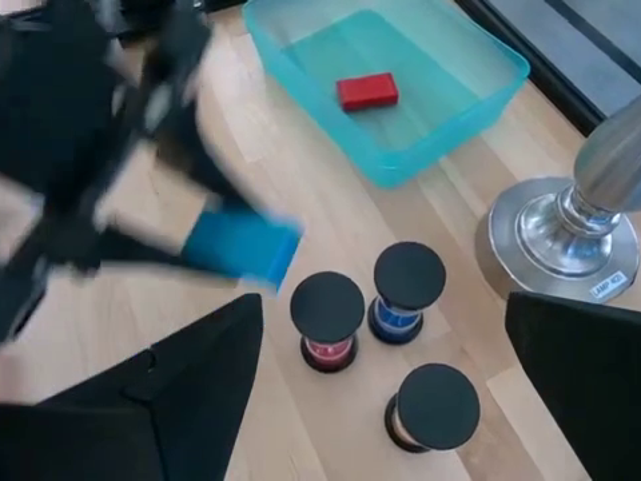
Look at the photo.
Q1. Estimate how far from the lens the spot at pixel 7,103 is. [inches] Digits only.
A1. 6

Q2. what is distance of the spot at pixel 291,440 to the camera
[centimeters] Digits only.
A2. 33

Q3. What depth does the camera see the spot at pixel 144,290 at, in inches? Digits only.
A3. 15

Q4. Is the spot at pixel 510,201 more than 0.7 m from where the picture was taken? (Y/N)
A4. N

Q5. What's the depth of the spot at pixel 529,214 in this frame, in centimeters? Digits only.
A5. 35

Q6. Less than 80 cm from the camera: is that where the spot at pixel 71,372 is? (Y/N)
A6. Y

